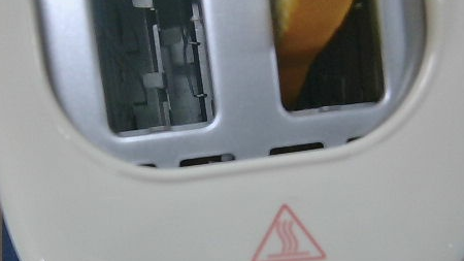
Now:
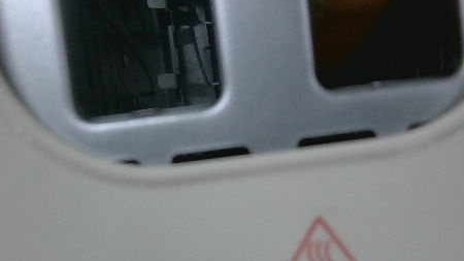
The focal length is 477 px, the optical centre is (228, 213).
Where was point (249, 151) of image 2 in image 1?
[234, 157]
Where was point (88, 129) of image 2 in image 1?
[118, 141]
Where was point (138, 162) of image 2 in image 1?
[155, 165]
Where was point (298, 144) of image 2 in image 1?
[269, 152]
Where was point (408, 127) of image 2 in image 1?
[347, 140]
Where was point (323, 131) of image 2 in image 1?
[287, 143]
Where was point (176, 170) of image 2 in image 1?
[184, 172]
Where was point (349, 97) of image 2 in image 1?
[305, 119]
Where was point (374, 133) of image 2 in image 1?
[323, 144]
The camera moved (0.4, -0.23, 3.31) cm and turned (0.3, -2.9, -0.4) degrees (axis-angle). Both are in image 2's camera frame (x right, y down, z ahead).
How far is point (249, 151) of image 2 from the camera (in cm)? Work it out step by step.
Same point in image 1: (234, 157)
Lens distortion: small
Without the rotation = (234, 157) rotated by (-0.3, 2.9, 0.4) degrees = (259, 160)
Parallax in x = 259 - 249 = 10 px
Pixels from centre = 259 - 228 = 31 px
Depth = (focal length · move right - pixels from centre · move ahead) / parallax = (477 · 0.4 - 31 · 3.31) / 10 = (190.8 - 102.61) / 10 = 88.19 / 10 = 8.8 cm
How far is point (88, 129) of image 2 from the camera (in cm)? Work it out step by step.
Same point in image 1: (118, 141)
Lens distortion: small
Without the rotation = (118, 141) rotated by (-0.3, 2.9, 0.4) degrees = (144, 144)
Parallax in x = 144 - 88 = 56 px
Pixels from centre = 144 - 228 = -84 px
Depth = (focal length · move right - pixels from centre · move ahead) / parallax = (477 · 0.4 - (-84) · 3.31) / 56 = (190.8 - (-278.04)) / 56 = 468.84 / 56 = 8.4 cm
